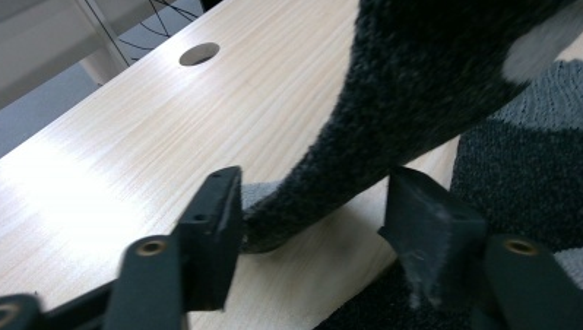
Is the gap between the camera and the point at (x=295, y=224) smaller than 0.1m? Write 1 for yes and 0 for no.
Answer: 0
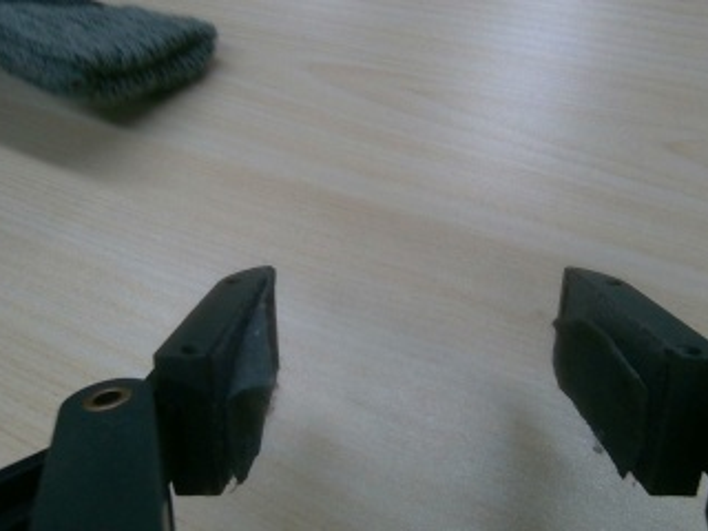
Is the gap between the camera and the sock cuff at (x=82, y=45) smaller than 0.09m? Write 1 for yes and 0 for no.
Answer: 0
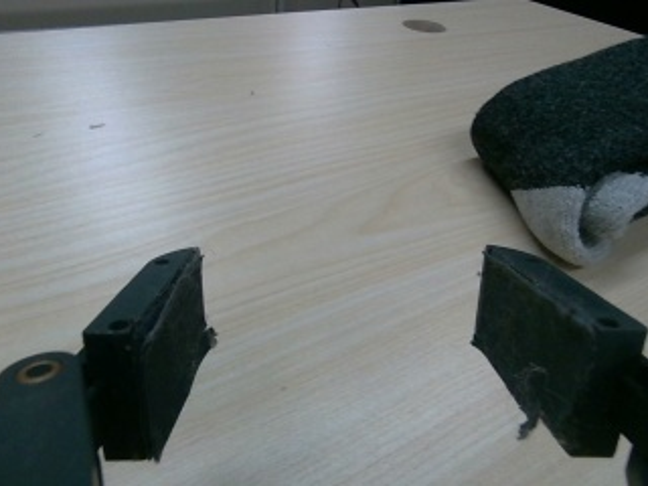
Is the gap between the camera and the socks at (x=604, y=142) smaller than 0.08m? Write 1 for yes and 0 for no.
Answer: 0
